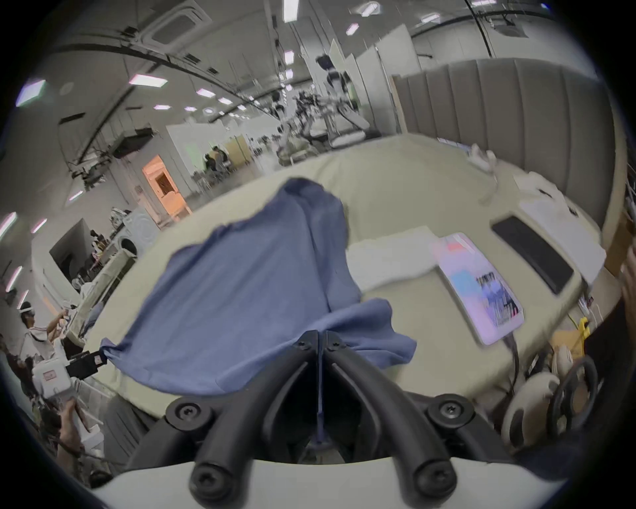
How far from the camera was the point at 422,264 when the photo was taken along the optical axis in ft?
0.719

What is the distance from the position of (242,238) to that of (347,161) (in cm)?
51.8

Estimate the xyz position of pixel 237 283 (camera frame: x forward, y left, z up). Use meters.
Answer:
(0.315, 0.144, -0.052)

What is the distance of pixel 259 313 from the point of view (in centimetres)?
22.1

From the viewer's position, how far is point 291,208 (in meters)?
0.432

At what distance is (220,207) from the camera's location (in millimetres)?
814

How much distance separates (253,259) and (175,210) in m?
8.183

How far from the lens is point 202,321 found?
26.2 centimetres

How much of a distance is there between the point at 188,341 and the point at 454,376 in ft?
1.181

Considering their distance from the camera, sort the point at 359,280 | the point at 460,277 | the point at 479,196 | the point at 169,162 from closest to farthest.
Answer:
the point at 460,277, the point at 359,280, the point at 479,196, the point at 169,162

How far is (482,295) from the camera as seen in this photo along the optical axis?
15.1 cm

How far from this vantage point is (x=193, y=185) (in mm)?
5922

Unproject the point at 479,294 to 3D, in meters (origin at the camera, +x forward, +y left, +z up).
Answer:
(0.154, -0.176, -0.044)

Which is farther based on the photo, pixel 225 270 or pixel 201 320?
pixel 225 270

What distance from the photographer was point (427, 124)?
0.669m

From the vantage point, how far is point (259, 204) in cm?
61.9

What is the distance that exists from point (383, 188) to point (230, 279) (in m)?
0.388

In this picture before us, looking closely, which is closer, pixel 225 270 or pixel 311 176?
pixel 225 270

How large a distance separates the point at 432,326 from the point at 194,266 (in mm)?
515

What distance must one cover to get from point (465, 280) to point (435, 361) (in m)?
0.100

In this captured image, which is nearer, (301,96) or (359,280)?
(359,280)

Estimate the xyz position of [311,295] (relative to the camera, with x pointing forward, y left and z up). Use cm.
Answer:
(22.7, 0.8, -5.0)

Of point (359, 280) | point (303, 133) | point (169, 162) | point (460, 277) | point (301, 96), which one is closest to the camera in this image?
point (460, 277)
